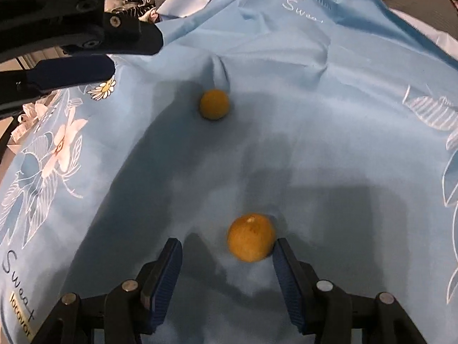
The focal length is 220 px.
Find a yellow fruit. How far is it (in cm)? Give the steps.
Location: (252, 233)
Edge pixels: (228, 247), (273, 229)
Span in the image = sqrt((273 - 228)^2 + (247 - 229)^2) = 48 px
True span ≈ 2.6 cm
Depth = focal length * true span / span in the image = 220 * 2.6 / 48 = 11.9 cm
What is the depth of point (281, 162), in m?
0.15
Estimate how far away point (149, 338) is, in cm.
10.1
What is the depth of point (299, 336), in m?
0.10
